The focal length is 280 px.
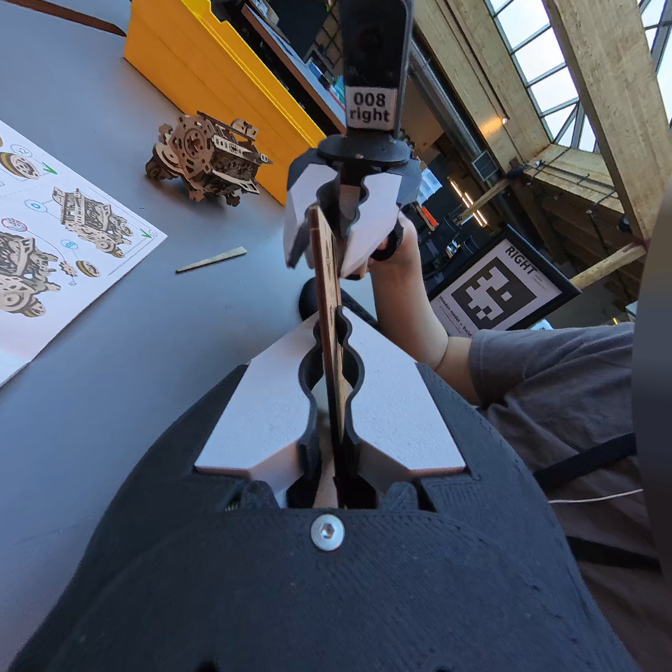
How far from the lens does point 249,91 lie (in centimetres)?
37.7

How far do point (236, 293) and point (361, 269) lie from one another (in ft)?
0.421

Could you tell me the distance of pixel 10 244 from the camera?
155mm

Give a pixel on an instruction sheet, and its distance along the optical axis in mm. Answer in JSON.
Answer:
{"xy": [54, 236], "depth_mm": 176}

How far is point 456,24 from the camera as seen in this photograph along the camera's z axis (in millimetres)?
4907

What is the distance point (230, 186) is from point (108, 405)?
0.259 meters

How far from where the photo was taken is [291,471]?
0.233 ft

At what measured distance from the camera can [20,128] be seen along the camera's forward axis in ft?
0.670

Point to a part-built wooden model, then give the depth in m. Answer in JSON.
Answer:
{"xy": [207, 160], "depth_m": 0.268}

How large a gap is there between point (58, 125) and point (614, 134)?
5.317 meters

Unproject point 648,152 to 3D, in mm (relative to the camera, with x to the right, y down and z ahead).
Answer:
(3877, -2278, 3499)

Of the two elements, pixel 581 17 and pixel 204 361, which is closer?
pixel 204 361

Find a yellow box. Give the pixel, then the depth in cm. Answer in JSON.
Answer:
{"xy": [218, 83], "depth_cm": 37.5}

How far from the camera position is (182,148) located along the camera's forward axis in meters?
0.271

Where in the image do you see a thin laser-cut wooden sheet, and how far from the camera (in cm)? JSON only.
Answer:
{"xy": [325, 261], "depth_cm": 10.5}

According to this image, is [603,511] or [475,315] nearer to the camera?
[603,511]

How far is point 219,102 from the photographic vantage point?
38.9cm

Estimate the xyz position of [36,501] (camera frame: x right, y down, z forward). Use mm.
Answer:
(-123, 68, 116)

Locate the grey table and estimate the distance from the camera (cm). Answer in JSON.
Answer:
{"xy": [127, 364], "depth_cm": 16.9}

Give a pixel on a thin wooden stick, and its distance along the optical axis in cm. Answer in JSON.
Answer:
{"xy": [211, 261], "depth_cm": 27.0}

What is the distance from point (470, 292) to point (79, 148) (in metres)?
0.820

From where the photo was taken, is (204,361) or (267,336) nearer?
(204,361)

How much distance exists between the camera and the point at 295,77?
4.279ft
